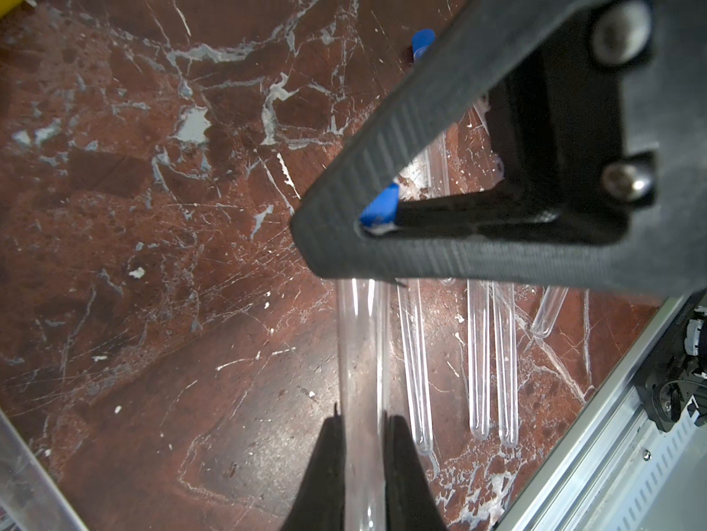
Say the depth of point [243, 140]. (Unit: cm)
Around 17.3 centimetres.

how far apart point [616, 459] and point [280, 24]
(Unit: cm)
Somewhere around 44.0 centimetres.

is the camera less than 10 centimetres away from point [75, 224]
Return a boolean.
False

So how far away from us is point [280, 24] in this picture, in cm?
I'd estimate 17.8 centimetres.

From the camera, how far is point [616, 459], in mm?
Its depth is about 275 millimetres.

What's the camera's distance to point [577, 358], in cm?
The depth is 26.1 centimetres.

